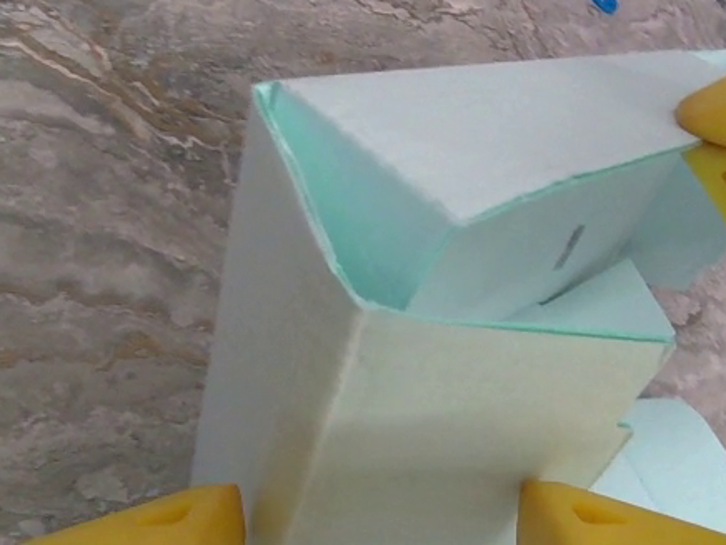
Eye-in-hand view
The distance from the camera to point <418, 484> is 8.6 cm.
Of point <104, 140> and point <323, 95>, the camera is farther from point <104, 140>.
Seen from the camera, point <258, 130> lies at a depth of 9.4 cm.
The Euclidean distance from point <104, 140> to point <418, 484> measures 14.2 cm.
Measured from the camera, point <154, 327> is 16.6 cm away.
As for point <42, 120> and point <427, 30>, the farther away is point <427, 30>.
